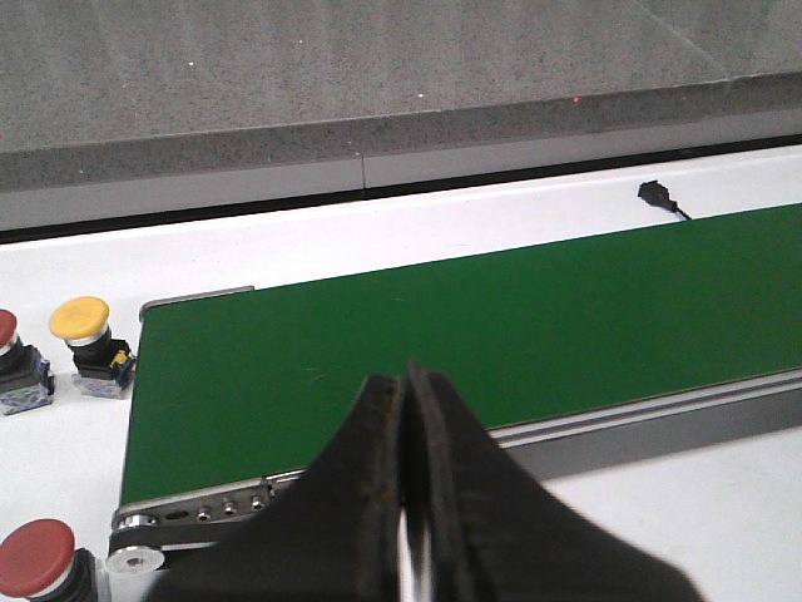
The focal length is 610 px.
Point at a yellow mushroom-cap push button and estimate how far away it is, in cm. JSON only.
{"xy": [104, 360], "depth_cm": 43.8}
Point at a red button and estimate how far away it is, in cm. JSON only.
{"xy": [38, 552], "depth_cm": 30.3}
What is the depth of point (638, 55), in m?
0.656
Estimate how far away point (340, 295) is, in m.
0.439
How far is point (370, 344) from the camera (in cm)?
40.5
